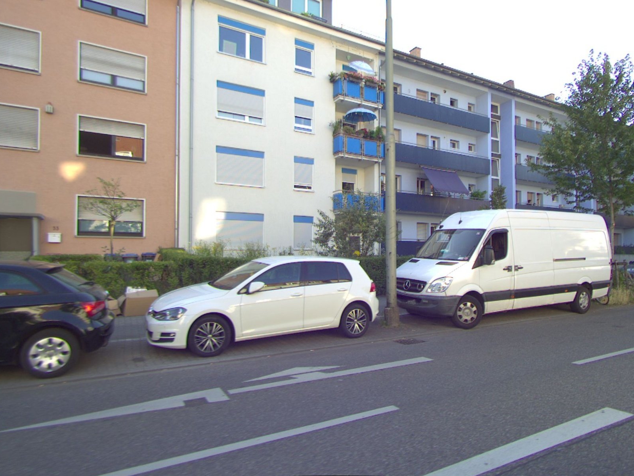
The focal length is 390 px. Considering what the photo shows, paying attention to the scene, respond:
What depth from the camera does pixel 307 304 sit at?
6771mm

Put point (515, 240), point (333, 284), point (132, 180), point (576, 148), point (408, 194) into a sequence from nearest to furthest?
point (333, 284)
point (515, 240)
point (576, 148)
point (132, 180)
point (408, 194)

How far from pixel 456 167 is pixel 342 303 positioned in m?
20.5

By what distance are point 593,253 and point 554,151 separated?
12.1ft

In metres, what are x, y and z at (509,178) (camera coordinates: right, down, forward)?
(13.85, -4.08, 27.20)

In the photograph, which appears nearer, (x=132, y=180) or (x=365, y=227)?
(x=365, y=227)

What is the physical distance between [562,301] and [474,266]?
5.06m

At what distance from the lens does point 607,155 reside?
1202 centimetres

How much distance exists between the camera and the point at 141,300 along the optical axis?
921cm

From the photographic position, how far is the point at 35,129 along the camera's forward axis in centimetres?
1500

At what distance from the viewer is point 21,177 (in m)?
14.8

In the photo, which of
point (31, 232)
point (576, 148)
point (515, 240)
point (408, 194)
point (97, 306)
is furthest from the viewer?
point (408, 194)

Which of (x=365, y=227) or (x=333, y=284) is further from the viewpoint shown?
(x=365, y=227)

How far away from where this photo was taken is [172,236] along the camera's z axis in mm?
16997

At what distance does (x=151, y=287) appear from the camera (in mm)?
9390

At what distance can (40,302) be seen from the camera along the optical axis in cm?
507

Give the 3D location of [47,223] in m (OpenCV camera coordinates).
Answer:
(-9.94, -0.49, 15.11)

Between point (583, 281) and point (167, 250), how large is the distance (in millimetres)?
12549

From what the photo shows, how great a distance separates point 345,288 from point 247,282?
1857mm

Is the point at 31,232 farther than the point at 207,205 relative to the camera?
No

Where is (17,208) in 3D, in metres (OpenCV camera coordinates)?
(-10.86, -1.03, 14.91)

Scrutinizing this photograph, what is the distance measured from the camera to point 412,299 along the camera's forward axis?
27.5 feet

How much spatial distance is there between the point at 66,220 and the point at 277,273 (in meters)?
12.2
